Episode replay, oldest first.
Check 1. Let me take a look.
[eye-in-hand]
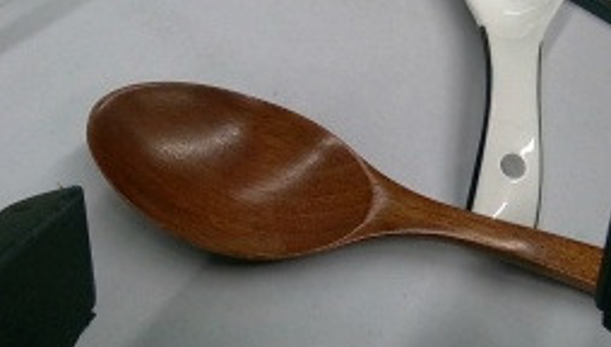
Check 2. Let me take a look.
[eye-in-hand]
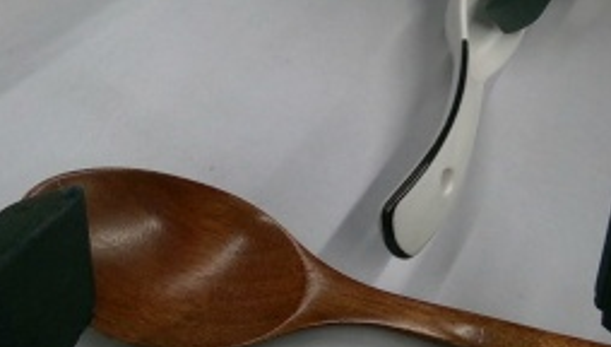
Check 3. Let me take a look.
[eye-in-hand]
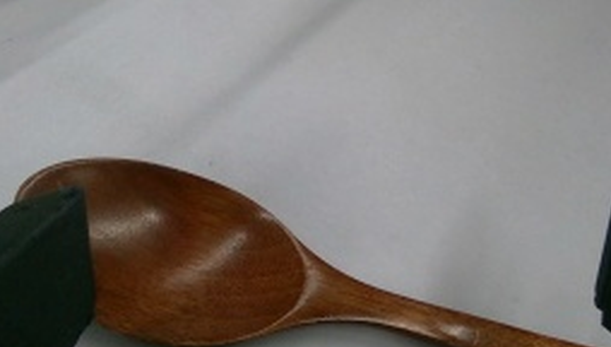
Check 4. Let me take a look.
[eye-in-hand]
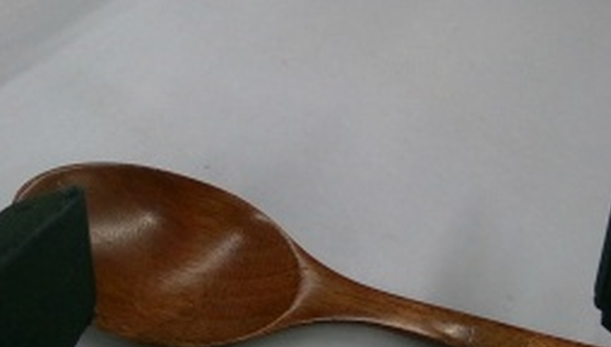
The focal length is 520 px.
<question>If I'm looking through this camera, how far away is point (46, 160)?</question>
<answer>0.144 m.</answer>
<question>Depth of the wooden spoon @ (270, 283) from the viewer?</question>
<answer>0.119 m.</answer>
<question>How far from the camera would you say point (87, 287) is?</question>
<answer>0.079 m.</answer>
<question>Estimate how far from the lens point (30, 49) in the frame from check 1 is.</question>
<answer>0.150 m.</answer>
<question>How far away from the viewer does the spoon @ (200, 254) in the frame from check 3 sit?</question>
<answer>0.122 m.</answer>
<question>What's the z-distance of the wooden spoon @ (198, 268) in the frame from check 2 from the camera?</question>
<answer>0.121 m.</answer>
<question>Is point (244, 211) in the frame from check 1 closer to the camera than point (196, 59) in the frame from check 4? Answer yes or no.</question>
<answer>Yes.</answer>
